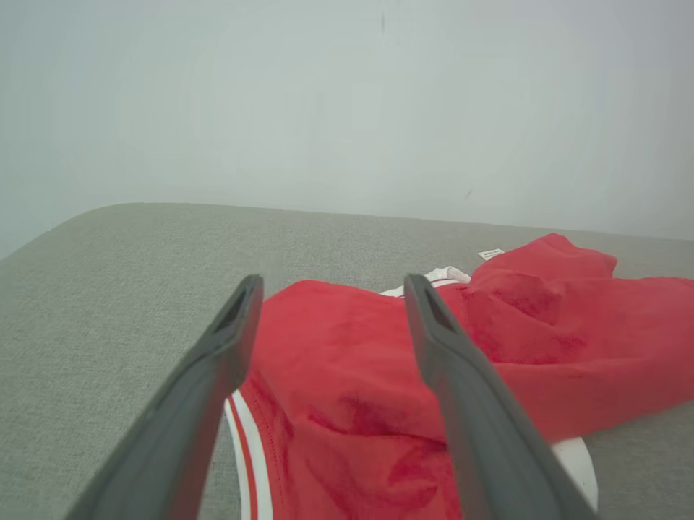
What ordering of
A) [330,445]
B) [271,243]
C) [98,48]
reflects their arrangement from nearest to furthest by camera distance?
[330,445]
[271,243]
[98,48]

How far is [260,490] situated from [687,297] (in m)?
0.332

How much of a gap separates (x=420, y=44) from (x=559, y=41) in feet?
0.689

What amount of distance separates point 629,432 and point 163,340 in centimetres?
31.5

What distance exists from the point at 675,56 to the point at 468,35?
334mm

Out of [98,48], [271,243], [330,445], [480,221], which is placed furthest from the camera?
[480,221]

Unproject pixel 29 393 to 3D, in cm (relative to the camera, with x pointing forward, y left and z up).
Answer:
(20.0, 20.0, -8.4)

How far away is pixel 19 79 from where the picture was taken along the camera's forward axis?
515 mm

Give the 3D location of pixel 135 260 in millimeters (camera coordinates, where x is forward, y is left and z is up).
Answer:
(332, 207, 0)

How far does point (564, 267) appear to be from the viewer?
302 millimetres

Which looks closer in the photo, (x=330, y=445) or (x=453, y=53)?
(x=330, y=445)

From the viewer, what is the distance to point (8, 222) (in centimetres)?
61.3

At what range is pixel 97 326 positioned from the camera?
250mm

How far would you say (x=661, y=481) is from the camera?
0.630 feet

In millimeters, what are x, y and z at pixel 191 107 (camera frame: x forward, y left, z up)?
(553, 249, 244)

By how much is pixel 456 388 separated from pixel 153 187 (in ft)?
2.175

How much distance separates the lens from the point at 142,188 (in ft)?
1.982

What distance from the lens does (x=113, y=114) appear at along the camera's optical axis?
0.550 m

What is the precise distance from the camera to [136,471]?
2.06 inches

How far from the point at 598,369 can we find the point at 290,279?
0.228 m

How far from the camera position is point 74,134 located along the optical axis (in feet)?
1.831

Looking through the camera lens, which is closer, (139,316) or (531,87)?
(139,316)

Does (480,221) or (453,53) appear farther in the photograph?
(480,221)
